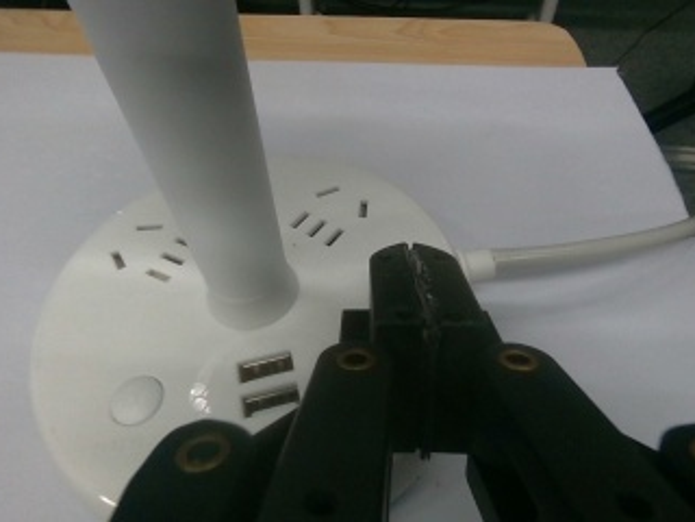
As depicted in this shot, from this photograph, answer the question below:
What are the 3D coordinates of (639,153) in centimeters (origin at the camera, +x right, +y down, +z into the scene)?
(13.2, -4.8, 20.7)

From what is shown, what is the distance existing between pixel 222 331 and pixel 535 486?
8.8 centimetres

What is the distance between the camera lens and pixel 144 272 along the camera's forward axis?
136 mm

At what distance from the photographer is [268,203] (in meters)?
0.103

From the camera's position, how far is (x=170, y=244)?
14.2 cm

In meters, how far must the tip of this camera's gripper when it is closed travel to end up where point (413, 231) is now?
0.037

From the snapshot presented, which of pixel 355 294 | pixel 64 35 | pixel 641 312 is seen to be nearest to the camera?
pixel 355 294

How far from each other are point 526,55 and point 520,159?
135 millimetres

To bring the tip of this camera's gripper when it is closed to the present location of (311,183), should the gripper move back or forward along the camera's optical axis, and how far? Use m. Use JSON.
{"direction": "forward", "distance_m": 0.046}

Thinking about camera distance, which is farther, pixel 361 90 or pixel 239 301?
pixel 361 90

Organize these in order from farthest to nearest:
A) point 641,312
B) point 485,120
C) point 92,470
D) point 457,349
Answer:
point 485,120 > point 641,312 > point 92,470 > point 457,349

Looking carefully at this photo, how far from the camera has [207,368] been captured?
0.117 metres

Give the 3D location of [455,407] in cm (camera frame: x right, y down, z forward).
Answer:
(1.8, 2.4, 7.8)

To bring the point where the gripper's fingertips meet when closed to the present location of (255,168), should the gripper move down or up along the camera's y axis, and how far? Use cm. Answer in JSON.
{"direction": "up", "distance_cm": 2.7}

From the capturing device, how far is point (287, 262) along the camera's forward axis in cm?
13.7

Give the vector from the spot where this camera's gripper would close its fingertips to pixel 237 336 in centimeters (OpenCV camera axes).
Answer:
(-4.0, 1.1, 1.0)

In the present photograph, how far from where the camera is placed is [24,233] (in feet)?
0.617

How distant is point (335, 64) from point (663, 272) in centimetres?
19.2

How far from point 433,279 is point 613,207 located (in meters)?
0.134

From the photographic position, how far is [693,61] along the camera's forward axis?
141.2 centimetres

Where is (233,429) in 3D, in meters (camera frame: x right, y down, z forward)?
(-0.015, 0.022, 0.061)

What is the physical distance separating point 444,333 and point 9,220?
19.3cm

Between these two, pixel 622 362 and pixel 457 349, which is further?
pixel 622 362

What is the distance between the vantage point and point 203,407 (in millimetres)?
111

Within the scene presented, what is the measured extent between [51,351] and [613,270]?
0.179m

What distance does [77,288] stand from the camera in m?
0.134

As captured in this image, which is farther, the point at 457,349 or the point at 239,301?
the point at 239,301
